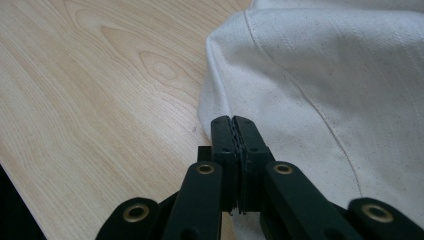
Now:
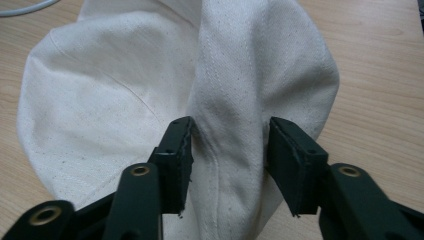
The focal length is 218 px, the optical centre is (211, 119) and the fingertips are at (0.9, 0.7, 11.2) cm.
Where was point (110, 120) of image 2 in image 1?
[293, 152]
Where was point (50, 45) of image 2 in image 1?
[244, 33]
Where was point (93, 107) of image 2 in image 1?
[277, 131]
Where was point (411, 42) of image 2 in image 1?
out of view
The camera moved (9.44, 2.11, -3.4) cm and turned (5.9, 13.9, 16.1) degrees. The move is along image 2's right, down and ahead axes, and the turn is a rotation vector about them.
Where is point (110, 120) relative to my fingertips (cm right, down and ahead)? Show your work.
Match in image 1: (293, 152)
Lens distortion: small
With the camera's turn undone = (293, 152) rotated by (-5.9, -13.9, -16.1) degrees = (247, 156)
Shift in x = 247 - 110 = 137 px
Pixels from centre = 247 - 211 = 36 px
Depth = (focal length * move right - pixels from centre * move ahead) / shift = (218 * 9.44 - 36 * (-3.4)) / 137 = (2057.92 - (-122.4)) / 137 = 2180.32 / 137 = 15.9 cm
Right of the camera = (x - centre x) * depth / focal length = (110 - 211) * 15.9 / 218 = -7.4 cm
Down from the camera = (y - centre y) * depth / focal length = (120 - 119) * 15.9 / 218 = 0.1 cm
From the fingertips = (right, down, depth) - fingertips = (-7.4, 0.1, 15.9) - (0.9, 0.7, 11.2) = (-8.3, -0.6, 4.7) cm
Would the fingertips close on that exact spot? no
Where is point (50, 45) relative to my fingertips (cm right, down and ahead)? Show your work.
Match in image 1: (244, 33)
Lens distortion: small
With the camera's turn undone = (244, 33) rotated by (-5.9, -13.9, -16.1) degrees = (170, 59)
Shift in x = 170 - 50 = 120 px
Pixels from centre = 170 - 211 = -41 px
Depth = (focal length * move right - pixels from centre * move ahead) / shift = (218 * 9.44 - (-41) * (-3.4)) / 120 = (2057.92 - 139.4) / 120 = 1918.52 / 120 = 16.0 cm
Right of the camera ≈ -12.0 cm
Down from the camera ≈ -5.5 cm
From the fingertips = (right, down, depth) - fingertips = (-12.0, -5.5, 16.0) - (0.9, 0.7, 11.2) = (-12.9, -6.2, 4.8) cm
Would the fingertips close on that exact spot? no
